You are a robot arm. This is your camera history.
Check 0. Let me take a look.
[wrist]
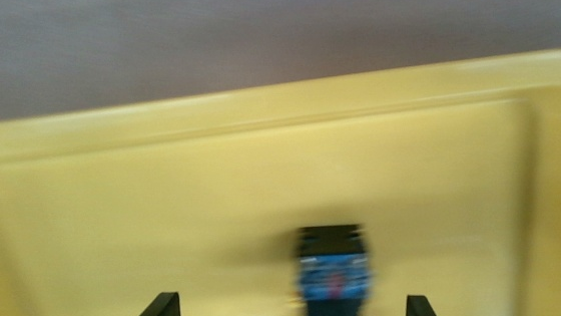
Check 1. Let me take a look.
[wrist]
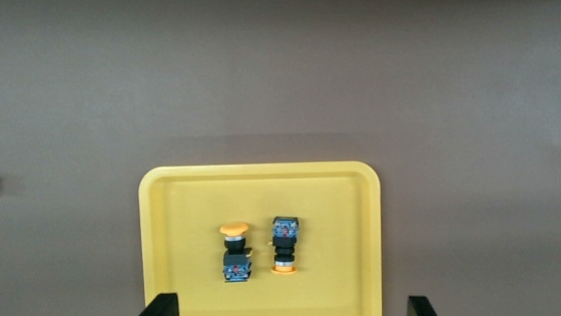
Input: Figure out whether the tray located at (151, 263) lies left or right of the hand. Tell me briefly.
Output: Left.
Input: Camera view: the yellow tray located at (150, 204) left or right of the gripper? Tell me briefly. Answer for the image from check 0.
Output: Left!
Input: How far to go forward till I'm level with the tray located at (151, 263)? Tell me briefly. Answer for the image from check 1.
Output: 37 cm ahead.
